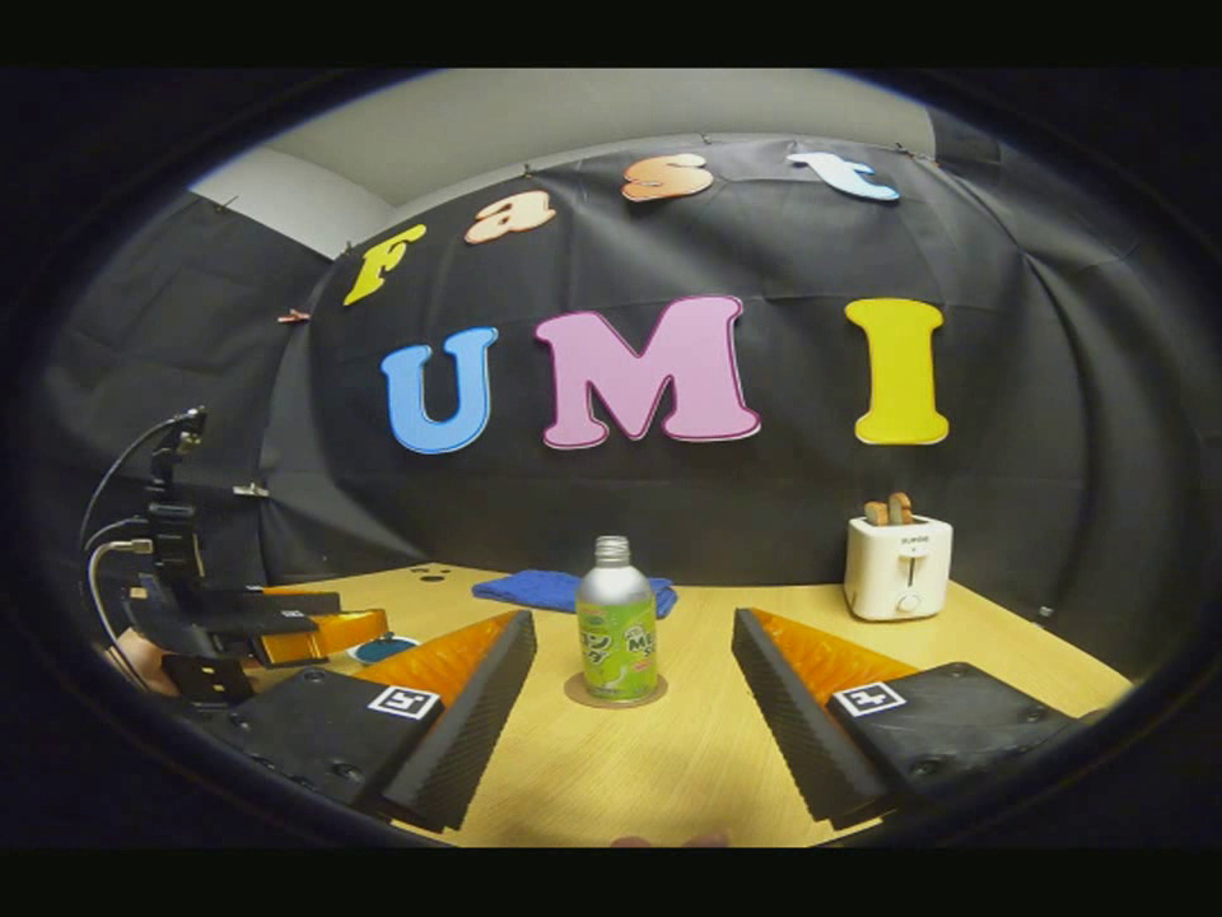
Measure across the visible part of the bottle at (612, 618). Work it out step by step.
Real size ≈ 7.1 cm
Endpoints: (578, 621), (656, 615)
Size in pixels = √((656 - 578)² + (621 - 615)²) = 78 px
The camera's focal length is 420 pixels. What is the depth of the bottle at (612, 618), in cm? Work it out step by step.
Depth = focal length × real size / size in pixels = 420 × 7.1 / 78 = 38.2 cm
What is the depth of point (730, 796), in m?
0.204
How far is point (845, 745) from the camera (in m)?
0.061
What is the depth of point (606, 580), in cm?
36.0
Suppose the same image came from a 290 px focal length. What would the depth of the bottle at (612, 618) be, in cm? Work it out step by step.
Depth = focal length × real size / size in pixels = 290 × 7.1 / 78 = 26.4 cm
